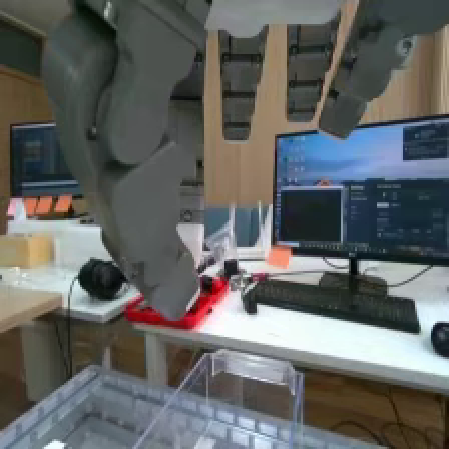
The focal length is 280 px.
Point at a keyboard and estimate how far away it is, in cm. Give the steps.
Position in the image: (389, 311)
Edges: (255, 286), (414, 316)
Apparent size = sqrt((414 - 255)^2 + (316 - 286)^2) = 162 px
True size: about 42.6 cm
Depth = focal length * true size / apparent size = 280 * 42.6 / 162 = 73.6 cm
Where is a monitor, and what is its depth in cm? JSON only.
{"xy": [39, 165], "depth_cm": 154.9}
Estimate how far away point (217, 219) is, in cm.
264.4
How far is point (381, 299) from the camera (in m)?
0.752
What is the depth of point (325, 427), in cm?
149.6
